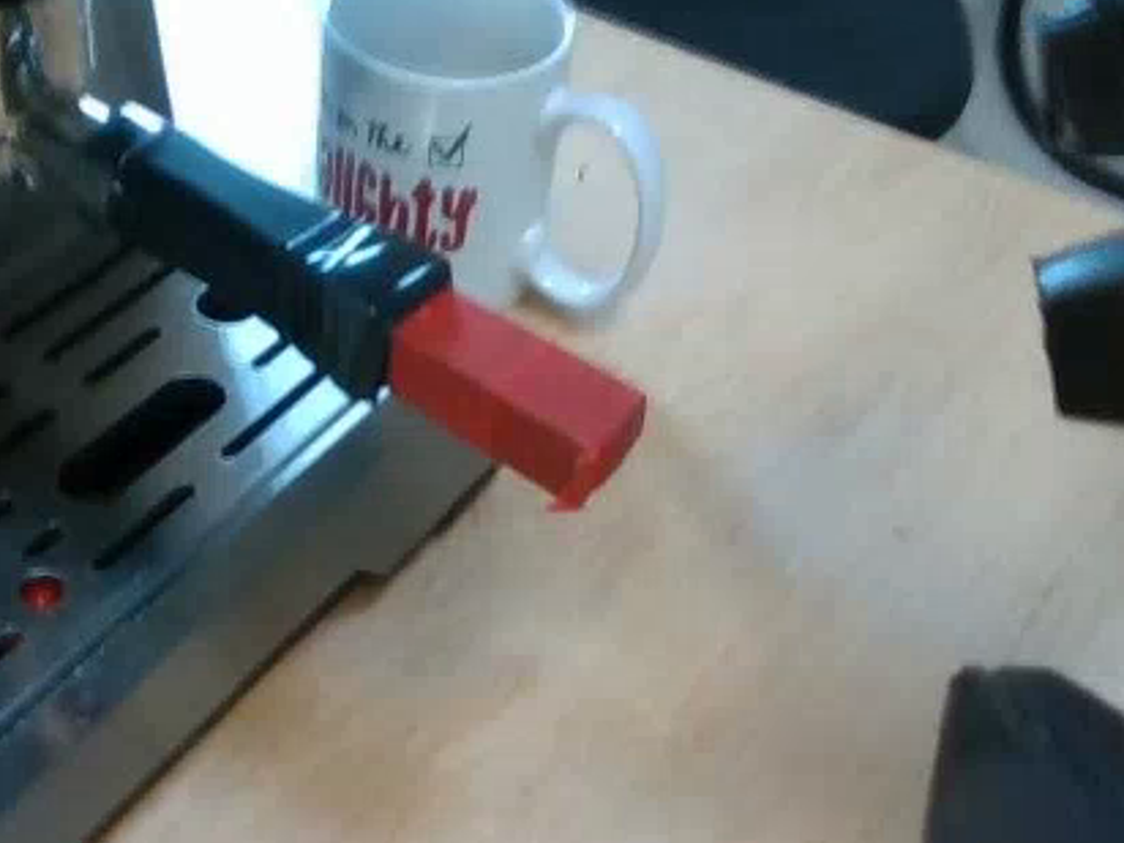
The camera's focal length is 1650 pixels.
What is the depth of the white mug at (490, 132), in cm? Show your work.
Physical span ≈ 10.4 cm
Edges: (320, 126), (653, 139)
Span in pixels = √((653 − 320)² + (139 − 126)²) = 333 px
Depth = focal length × physical span / span in pixels = 1650 × 10.4 / 333 = 51.5 cm
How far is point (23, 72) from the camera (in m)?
0.344
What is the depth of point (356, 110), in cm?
51.1
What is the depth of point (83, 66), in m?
0.359
